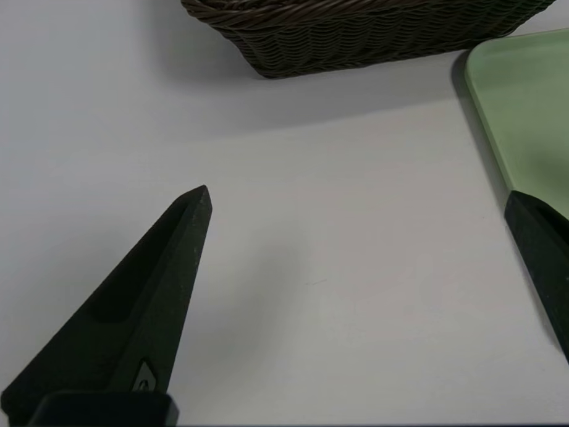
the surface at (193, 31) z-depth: 14.7 inches
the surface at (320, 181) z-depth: 11.9 inches
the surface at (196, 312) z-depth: 10.8 inches
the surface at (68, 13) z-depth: 15.6 inches
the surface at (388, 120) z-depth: 12.4 inches
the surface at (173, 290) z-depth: 3.8 inches
